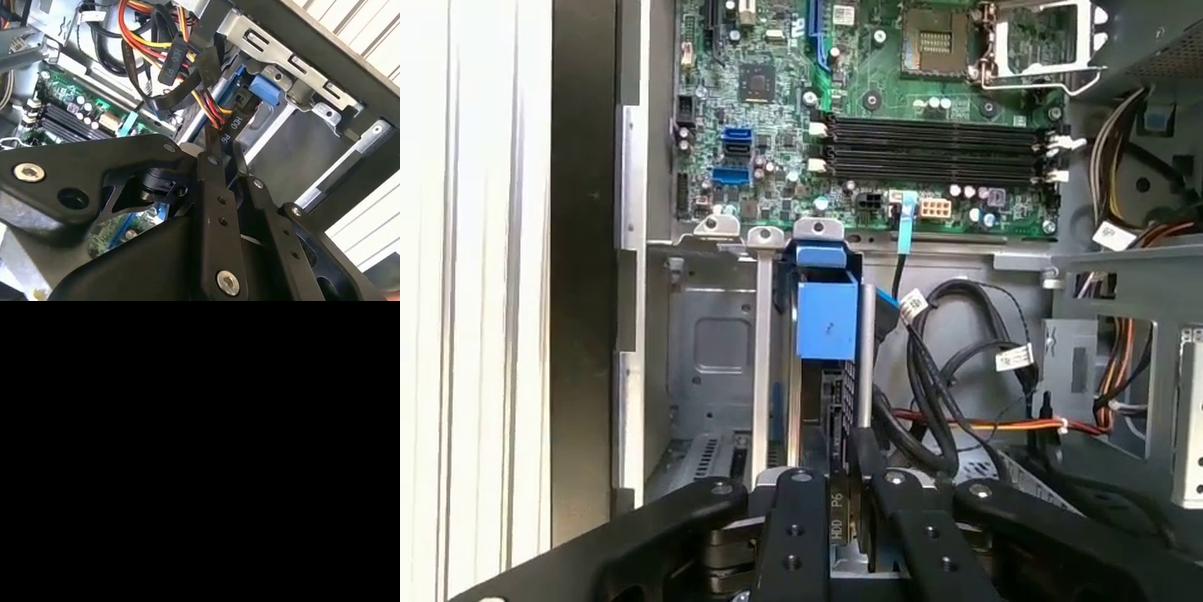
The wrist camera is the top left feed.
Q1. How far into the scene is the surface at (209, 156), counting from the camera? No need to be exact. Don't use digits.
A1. One hundred twenty-four millimetres

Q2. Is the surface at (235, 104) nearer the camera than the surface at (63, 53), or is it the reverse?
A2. The surface at (235, 104)

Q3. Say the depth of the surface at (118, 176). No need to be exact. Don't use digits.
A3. Ninety millimetres

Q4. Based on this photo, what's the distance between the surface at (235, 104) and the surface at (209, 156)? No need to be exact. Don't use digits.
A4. Forty-seven millimetres

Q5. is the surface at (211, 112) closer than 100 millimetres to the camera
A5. No

